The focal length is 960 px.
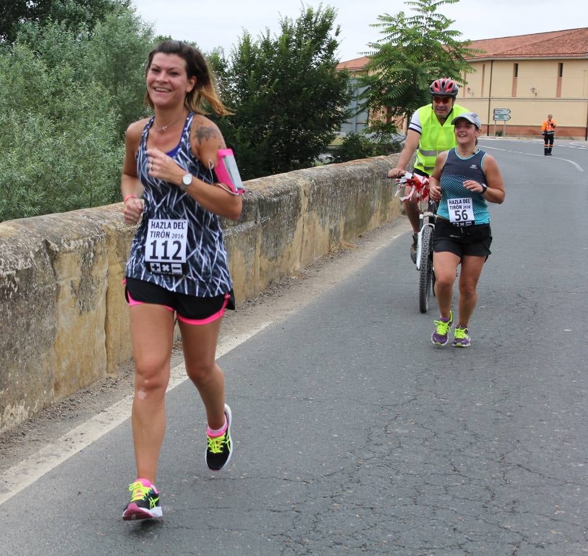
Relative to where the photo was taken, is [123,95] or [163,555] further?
[123,95]

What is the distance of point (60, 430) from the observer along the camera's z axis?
16.3 ft

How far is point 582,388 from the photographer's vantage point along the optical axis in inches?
235

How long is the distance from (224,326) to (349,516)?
3.74m

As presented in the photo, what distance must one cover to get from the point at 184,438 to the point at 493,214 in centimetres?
1275

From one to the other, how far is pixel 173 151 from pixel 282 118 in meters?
15.3

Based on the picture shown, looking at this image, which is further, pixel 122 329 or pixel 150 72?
pixel 122 329

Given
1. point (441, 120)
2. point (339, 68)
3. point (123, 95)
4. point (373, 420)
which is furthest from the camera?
point (123, 95)

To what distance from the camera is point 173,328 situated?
391 centimetres

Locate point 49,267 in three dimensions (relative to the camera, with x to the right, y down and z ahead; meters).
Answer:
(-1.32, -0.06, 5.21)

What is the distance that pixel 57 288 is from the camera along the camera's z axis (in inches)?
209

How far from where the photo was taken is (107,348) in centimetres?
596

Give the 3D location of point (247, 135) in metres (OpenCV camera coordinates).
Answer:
(-0.91, -2.77, 18.69)

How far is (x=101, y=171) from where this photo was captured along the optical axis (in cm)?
1507

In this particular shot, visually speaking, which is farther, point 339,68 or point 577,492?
point 339,68

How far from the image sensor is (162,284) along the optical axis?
3.80 meters

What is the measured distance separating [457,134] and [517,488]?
3203 mm

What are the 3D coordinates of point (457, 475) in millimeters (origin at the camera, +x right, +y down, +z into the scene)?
(757, 915, 4438)

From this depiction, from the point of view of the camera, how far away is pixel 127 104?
81.0 ft

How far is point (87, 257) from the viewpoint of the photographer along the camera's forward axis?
5.61 meters

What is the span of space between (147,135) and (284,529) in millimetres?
1673

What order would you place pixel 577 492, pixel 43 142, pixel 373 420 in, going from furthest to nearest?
pixel 43 142
pixel 373 420
pixel 577 492

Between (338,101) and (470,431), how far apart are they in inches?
586
